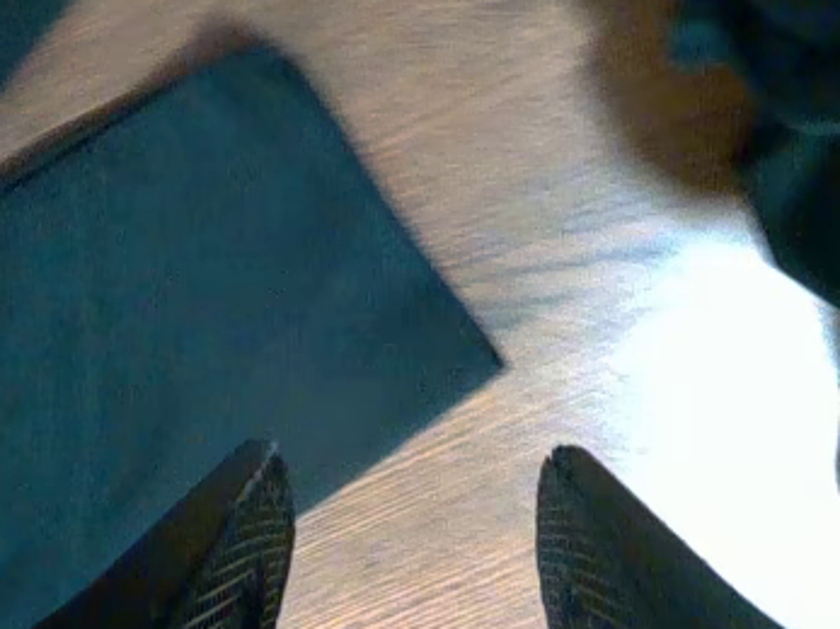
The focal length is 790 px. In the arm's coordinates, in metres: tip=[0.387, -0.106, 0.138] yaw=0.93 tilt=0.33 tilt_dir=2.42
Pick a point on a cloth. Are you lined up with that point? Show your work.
Cloth: pixel (173, 301)
Spot straight below the gripper: (400, 263)
Offset right in the image ≈ -0.069 m
Offset up in the image ≈ -0.011 m
Image right, in the arm's axes = (cos(yaw), sin(yaw)) = (cos(0.93), sin(0.93)) = (0.598, 0.802)
Image up, in the arm's axes = (-sin(yaw), cos(yaw)) = (-0.802, 0.598)
Move = offset right × image right + offset up × image up = -0.069 × (0.598, 0.802) + (-0.011) × (-0.802, 0.598) = (-0.032, -0.062) m
Goal = tip + move = (0.387, -0.106) + (-0.032, -0.062) = (0.355, -0.168) m
Length of the move = √((-0.032)² + (-0.062)²) = 0.070 m
Lined up (within 0.02 m)? 0.070 ≥ 0.02, so no
